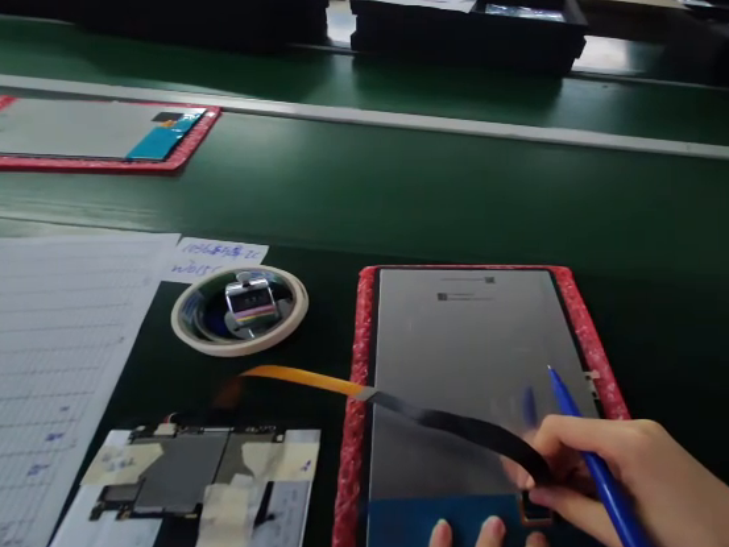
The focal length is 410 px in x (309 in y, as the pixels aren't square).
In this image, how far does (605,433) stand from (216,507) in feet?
0.734

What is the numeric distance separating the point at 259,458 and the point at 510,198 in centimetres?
44.6

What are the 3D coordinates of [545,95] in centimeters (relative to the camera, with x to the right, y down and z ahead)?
(36.1, -47.1, 72.1)

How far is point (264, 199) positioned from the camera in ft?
1.662

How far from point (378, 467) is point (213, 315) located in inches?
7.67

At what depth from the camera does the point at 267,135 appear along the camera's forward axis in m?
0.560

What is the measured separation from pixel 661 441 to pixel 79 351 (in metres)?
0.391

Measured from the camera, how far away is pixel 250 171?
52.4cm

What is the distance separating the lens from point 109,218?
1.546ft

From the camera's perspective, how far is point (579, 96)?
0.733 metres

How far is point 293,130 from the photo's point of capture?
0.567 m

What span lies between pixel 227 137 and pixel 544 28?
2.000ft

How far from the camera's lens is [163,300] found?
0.381 metres

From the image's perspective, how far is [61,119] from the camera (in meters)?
0.599

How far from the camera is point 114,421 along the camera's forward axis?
12.53 inches

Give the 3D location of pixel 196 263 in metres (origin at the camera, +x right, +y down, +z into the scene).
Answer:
(-0.152, -0.014, 0.408)

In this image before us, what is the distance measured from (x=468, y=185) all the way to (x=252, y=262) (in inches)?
11.94

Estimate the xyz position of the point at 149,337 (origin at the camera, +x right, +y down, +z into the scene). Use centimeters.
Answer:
(-16.3, 6.2, 36.0)
